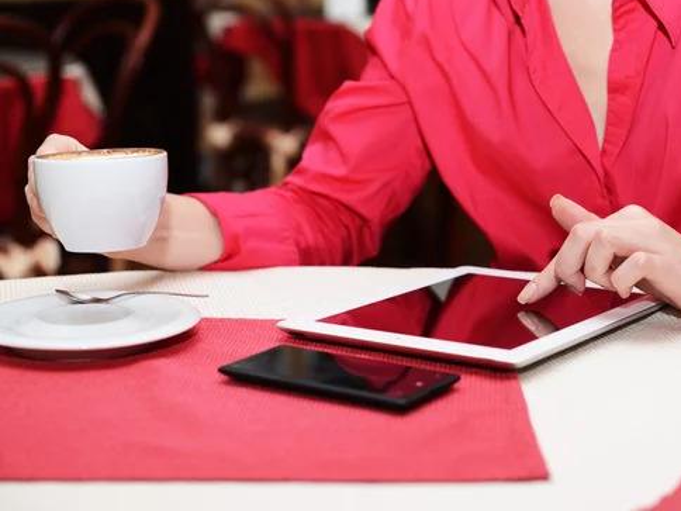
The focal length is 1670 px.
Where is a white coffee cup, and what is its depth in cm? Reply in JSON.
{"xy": [102, 197], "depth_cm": 104.8}
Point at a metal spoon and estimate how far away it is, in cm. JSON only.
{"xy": [100, 300], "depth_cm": 108.3}
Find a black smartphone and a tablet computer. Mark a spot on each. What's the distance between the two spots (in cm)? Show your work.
Black smartphone: at (341, 376), depth: about 93.6 cm
Tablet computer: at (476, 318), depth: about 104.7 cm
Difference across the image: about 8.4 cm
Depth difference = 104.7 - 93.6 = 11.1 cm
Distance = sqrt(difference across the image^2 + depth difference^2) = sqrt(8.4^2 + 11.1^2) = 13.9 cm
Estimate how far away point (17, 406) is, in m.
0.913
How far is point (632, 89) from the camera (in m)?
1.340
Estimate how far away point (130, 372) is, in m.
0.971
